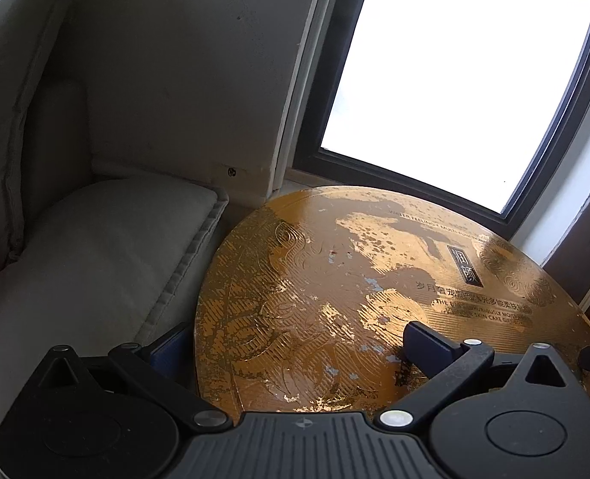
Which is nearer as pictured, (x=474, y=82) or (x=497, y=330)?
(x=497, y=330)

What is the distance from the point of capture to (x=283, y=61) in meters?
0.348

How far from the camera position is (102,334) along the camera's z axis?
0.229 metres

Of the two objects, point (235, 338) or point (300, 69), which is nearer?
point (235, 338)

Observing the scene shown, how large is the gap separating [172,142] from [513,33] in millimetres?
575

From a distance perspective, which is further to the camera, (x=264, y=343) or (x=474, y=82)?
(x=474, y=82)

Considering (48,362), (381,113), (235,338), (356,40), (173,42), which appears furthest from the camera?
(381,113)

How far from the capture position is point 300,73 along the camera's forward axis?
37.4 cm

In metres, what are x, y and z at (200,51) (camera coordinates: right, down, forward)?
(-0.124, -0.243, 0.347)

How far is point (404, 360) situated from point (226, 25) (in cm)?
39.7

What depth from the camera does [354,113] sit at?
0.491 m

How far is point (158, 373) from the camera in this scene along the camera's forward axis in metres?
0.078

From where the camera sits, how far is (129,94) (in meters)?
0.387

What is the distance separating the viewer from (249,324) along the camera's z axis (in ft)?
0.433

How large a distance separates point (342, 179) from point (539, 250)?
1.291 feet

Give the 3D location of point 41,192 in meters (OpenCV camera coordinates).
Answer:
(-0.365, -0.070, 0.346)

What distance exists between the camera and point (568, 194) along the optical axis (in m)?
0.398

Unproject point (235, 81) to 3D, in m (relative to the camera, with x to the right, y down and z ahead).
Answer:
(-0.077, -0.203, 0.368)

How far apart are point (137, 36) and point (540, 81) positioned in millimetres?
643

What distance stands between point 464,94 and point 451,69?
0.159 ft

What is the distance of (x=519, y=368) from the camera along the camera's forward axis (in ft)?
0.226

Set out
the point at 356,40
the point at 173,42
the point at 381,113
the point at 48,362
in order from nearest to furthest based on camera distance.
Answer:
1. the point at 48,362
2. the point at 173,42
3. the point at 356,40
4. the point at 381,113

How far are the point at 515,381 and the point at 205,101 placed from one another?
0.433 meters
